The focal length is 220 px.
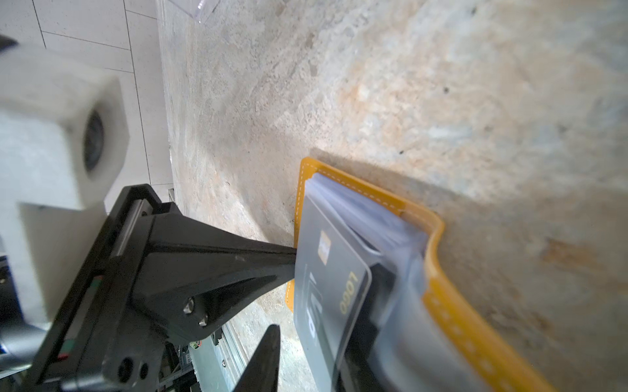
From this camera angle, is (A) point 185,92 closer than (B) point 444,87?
No

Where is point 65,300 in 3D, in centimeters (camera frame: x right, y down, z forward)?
(-9.6, 3.4, 8.9)

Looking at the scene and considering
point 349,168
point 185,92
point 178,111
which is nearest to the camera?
point 349,168

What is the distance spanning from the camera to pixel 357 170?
9.8 cm

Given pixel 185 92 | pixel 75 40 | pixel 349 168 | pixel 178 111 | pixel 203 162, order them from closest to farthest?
1. pixel 349 168
2. pixel 203 162
3. pixel 185 92
4. pixel 178 111
5. pixel 75 40

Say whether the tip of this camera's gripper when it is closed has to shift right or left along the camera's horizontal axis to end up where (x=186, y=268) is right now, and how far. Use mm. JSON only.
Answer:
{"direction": "left", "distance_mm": 53}

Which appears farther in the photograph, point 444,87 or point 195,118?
point 195,118

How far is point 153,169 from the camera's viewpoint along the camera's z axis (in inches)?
21.90

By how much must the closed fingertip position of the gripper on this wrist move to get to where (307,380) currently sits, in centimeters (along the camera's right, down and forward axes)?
(0.4, 6.6, 6.8)

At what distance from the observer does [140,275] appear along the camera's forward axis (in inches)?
3.75

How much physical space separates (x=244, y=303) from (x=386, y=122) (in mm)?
118

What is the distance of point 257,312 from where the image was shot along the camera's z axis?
0.717ft

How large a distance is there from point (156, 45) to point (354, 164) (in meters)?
0.577

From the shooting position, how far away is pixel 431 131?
0.237 feet

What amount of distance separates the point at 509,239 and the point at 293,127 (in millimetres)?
108

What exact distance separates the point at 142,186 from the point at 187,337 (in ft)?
0.287

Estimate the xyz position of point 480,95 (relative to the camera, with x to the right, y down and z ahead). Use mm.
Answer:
(49, -30, 61)

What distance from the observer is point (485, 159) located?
2.45 inches

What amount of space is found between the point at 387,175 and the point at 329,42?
0.209ft

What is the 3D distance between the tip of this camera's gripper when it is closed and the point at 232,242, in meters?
0.056

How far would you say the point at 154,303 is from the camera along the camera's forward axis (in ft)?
0.309

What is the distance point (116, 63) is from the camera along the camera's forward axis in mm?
442

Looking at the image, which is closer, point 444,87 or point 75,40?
point 444,87

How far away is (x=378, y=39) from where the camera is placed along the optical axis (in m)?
0.082

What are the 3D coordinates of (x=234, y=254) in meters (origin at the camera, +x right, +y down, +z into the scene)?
(-0.036, 0.021, 0.114)

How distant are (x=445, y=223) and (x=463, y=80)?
0.133 ft

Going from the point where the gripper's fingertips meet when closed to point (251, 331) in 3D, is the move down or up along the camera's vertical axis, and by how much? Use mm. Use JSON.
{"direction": "down", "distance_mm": 72}
